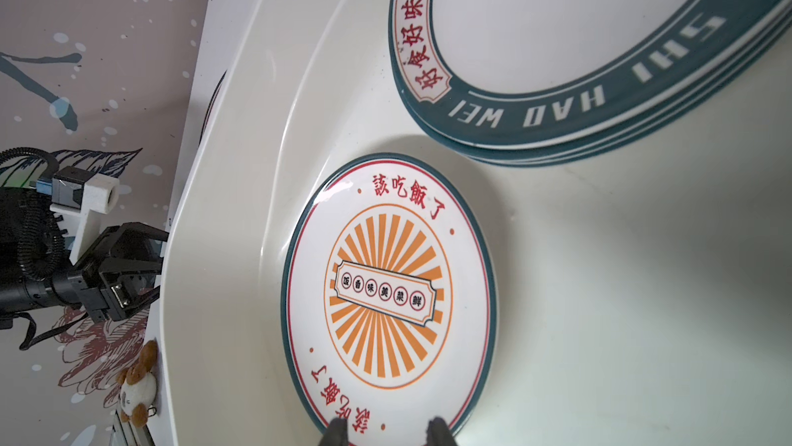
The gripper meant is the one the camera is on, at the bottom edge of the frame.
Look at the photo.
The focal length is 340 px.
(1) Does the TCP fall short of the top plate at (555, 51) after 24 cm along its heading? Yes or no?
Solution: no
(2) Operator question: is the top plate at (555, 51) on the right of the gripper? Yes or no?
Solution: yes
